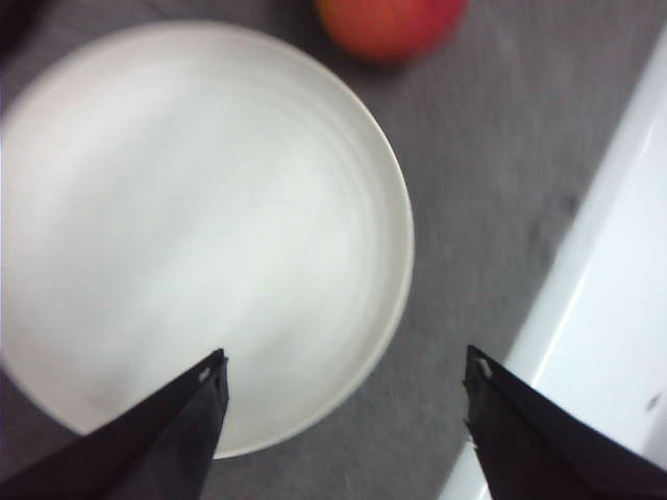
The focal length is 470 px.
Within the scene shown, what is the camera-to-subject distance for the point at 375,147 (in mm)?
259

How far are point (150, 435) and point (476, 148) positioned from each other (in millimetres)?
229

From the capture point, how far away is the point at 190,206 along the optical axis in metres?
0.247

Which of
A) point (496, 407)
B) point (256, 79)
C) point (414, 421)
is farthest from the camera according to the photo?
point (256, 79)

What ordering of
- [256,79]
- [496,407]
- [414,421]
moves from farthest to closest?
[256,79] → [414,421] → [496,407]

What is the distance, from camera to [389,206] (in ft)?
0.838

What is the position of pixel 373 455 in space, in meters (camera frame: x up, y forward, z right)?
(-0.102, 0.236, 0.013)

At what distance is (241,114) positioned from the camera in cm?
25.7

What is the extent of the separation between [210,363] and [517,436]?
71 millimetres

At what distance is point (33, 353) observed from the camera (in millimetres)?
217

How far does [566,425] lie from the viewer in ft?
0.288

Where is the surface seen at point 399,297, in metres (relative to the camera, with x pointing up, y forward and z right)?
(-0.025, 0.246, 0.027)

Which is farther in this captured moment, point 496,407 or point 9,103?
point 9,103

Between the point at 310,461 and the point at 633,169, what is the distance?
237mm

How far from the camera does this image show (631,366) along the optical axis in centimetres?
24.9

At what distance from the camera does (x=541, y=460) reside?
8.4 cm

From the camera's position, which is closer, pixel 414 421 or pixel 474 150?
pixel 414 421

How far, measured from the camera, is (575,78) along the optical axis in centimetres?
27.7

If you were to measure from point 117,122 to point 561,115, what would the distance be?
0.802 feet

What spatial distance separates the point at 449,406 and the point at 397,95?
17.0cm

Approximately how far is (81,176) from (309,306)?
135 mm

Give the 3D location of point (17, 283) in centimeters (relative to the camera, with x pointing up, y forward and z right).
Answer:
(-1.7, 23.5, -16.3)
